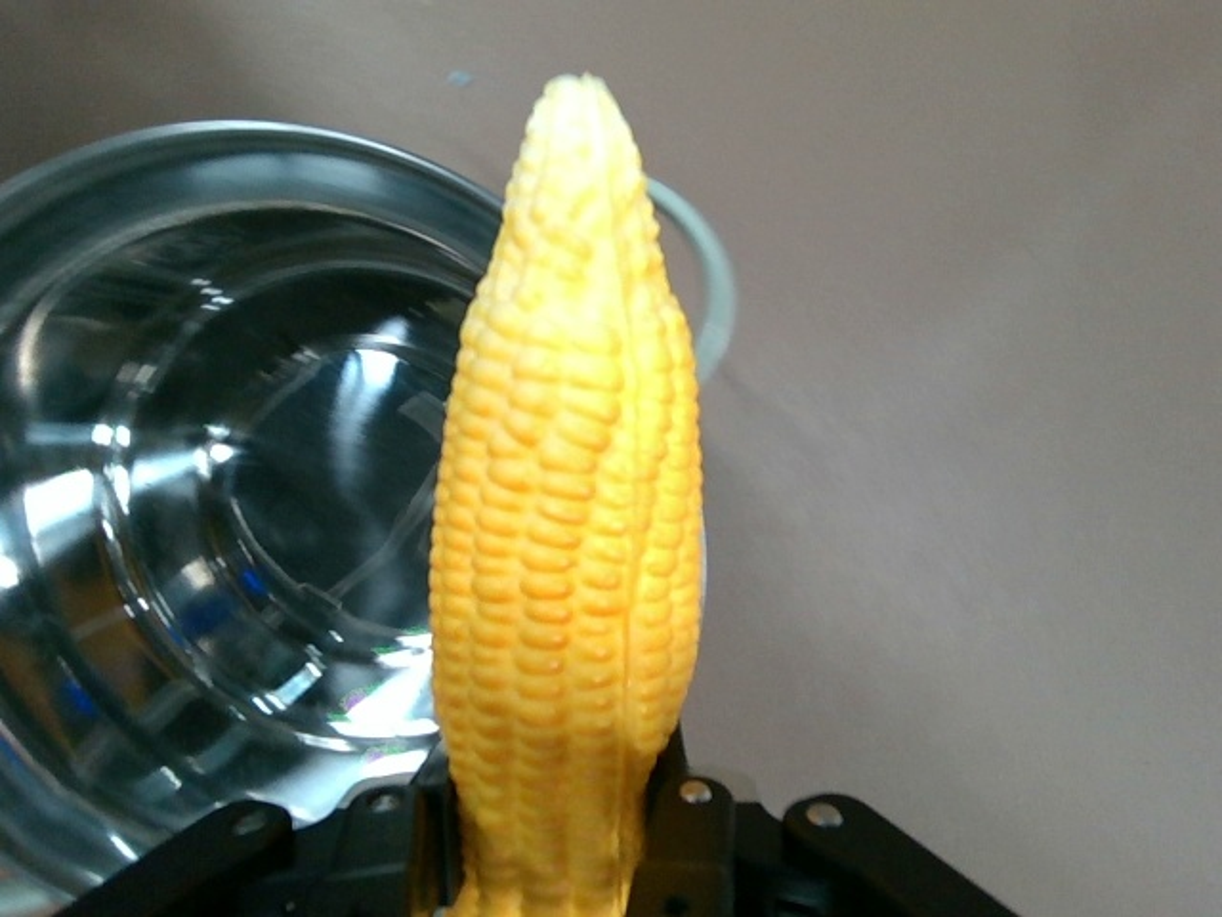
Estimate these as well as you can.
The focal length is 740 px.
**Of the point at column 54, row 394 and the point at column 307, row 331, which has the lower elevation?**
point at column 307, row 331

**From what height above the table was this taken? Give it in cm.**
33.9

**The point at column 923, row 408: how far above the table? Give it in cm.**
0.0

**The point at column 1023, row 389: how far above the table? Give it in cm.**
0.0

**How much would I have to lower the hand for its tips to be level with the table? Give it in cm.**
18.4

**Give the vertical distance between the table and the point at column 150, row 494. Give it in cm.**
4.5

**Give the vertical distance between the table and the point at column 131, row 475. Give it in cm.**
5.2

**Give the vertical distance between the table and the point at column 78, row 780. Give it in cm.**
12.9

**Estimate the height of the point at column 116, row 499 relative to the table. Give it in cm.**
5.7

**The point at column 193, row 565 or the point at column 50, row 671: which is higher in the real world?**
point at column 50, row 671

